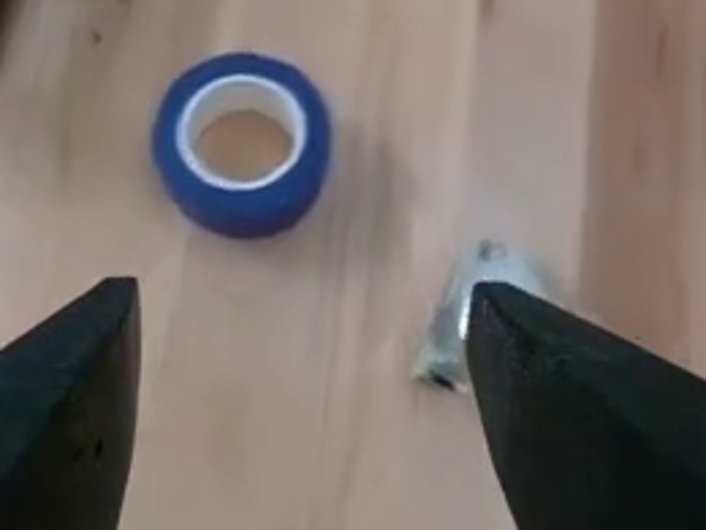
**Please tell me the depth of the dark blue tape roll at (x=243, y=148) as seen from the camera.
A) 1.10m
B) 0.59m
C) 0.17m
D) 0.32m**
D) 0.32m

**Along the viewing direction, how far away is point (x=625, y=169)?
A) 0.15m
B) 0.07m
C) 0.33m**
C) 0.33m

**How far does point (x=598, y=455) lie from the point of view of this shot?
A) 0.08m
B) 0.02m
C) 0.04m
D) 0.17m**
A) 0.08m

**I want to know how far point (x=131, y=273) is from the camera.
A) 0.31m
B) 0.18m**
A) 0.31m

**Are the camera and point (x=63, y=354) separated by more than 0.03m?
A) Yes
B) No**
A) Yes

